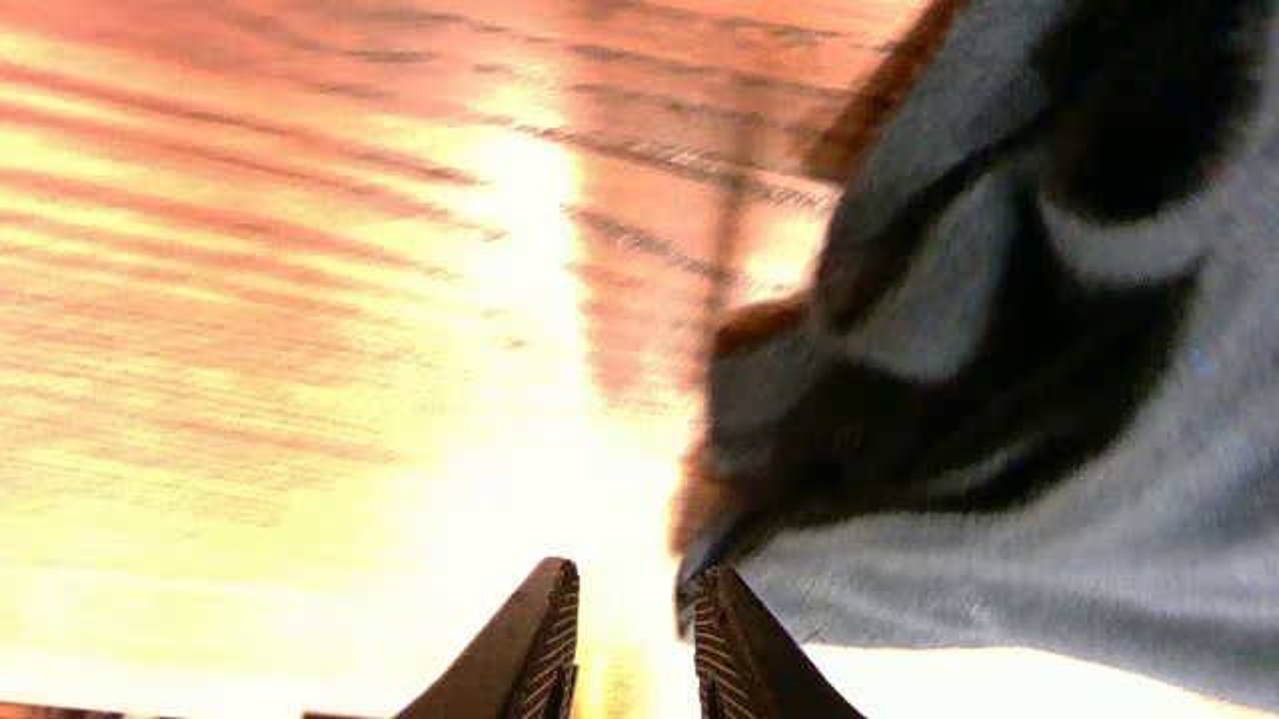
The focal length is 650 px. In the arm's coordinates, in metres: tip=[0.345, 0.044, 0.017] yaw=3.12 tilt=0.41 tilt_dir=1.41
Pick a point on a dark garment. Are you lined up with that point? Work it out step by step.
Dark garment: pixel (1036, 346)
Where the gripper would land: (646, 448)
Gap right in the image ~ 0.050 m
Gap up in the image ~ 0.032 m
Image right, in the arm's axes = (cos(yaw), sin(yaw)) = (cos(3.12), sin(3.12)) = (-1.000, 0.022)
Image up, in the arm's axes = (-sin(yaw), cos(yaw)) = (-0.022, -1.000)
Move = gap right * image right + gap up * image up = 0.050 * (-1.000, 0.022) + 0.032 * (-0.022, -1.000) = (-0.051, -0.031) m
Goal = tip + move = (0.345, 0.044) + (-0.051, -0.031) = (0.294, 0.013) m
Length of the move = sqrt((-0.051)**2 + (-0.031)**2) = 0.060 m
Lined up (within 0.02 m)? 0.060 >= 0.02, so no
